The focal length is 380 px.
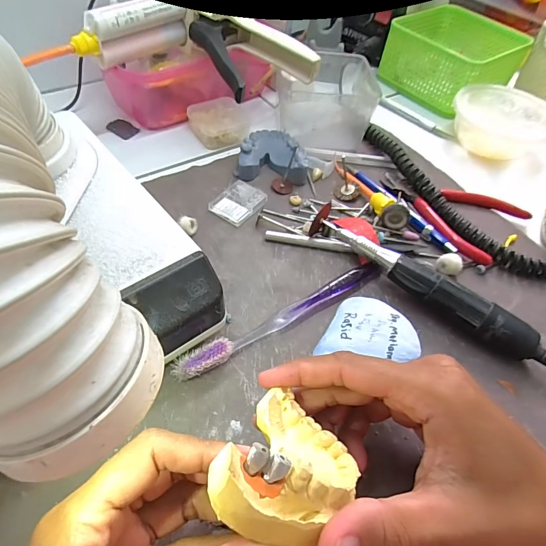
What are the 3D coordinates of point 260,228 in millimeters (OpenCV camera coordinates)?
(-11, -37, 331)

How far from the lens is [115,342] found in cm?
11.3

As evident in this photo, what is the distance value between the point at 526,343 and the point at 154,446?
250 mm

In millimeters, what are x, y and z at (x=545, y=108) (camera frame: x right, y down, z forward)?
(287, -172, 428)

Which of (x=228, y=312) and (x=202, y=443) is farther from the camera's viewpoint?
(x=228, y=312)

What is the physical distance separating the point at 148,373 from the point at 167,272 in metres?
0.10

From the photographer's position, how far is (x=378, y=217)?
35.2 centimetres

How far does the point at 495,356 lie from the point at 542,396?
3.8cm

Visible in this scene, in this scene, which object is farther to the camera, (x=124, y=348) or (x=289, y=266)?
(x=289, y=266)

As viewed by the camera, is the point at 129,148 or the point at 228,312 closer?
the point at 228,312

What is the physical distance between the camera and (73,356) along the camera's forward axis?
0.10 meters

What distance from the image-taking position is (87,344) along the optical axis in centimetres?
10.1

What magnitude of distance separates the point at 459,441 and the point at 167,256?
0.557 ft

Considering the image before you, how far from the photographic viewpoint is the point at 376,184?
0.38m

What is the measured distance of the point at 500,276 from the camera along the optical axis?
1.077ft

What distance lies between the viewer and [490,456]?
15.3 cm

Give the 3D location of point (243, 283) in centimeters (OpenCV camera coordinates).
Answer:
(-2.3, 0.9, 29.3)

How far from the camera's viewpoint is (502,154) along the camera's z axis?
43.0 cm

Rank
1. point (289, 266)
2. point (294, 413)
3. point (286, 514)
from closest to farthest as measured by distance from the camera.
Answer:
point (286, 514), point (294, 413), point (289, 266)

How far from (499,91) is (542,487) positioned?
0.43 m

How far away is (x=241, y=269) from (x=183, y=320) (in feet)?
0.32

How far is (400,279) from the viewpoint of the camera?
0.29 m

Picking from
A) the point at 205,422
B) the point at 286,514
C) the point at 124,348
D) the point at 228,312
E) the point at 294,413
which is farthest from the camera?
the point at 228,312
